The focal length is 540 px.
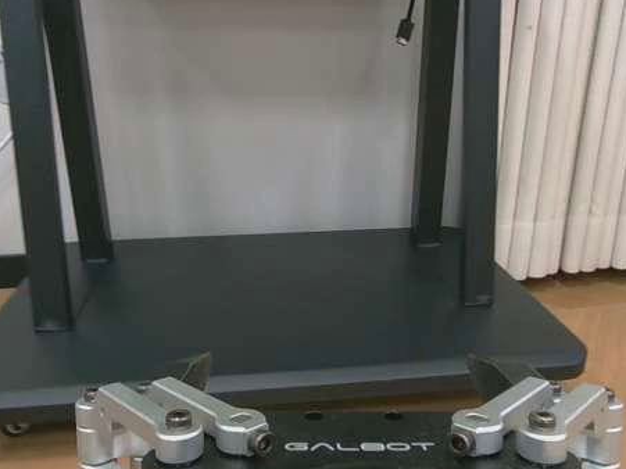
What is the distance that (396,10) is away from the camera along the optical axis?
88.6cm

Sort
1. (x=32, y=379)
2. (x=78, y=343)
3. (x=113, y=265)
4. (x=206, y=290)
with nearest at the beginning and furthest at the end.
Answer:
1. (x=32, y=379)
2. (x=78, y=343)
3. (x=206, y=290)
4. (x=113, y=265)

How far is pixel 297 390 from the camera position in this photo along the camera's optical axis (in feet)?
1.832

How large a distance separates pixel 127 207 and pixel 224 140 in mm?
202

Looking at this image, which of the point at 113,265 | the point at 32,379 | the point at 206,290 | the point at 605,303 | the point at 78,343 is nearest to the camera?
the point at 32,379

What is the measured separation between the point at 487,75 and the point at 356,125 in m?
0.330

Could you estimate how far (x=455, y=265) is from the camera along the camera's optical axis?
0.815 meters

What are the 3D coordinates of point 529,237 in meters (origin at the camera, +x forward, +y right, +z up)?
(0.887, 0.355, -0.006)

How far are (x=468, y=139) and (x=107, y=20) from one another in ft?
1.865

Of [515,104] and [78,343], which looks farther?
[515,104]

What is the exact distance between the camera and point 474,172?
2.166 feet

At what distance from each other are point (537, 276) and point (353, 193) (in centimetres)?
34.8

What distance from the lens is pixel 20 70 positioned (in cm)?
57.9

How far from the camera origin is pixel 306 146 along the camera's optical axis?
3.090 feet

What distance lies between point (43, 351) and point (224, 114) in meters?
0.473

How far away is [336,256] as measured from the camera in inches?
33.63

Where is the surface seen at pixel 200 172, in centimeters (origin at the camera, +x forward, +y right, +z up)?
(92.8, -19.2, 10.5)

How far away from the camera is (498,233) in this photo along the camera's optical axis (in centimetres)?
88.6

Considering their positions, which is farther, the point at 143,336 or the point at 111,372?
the point at 143,336

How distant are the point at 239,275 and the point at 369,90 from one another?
1.285 ft

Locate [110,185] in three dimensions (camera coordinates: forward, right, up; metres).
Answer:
(0.910, -0.341, 0.083)

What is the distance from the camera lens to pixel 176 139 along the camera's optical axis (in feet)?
2.959

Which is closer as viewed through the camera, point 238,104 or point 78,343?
point 78,343
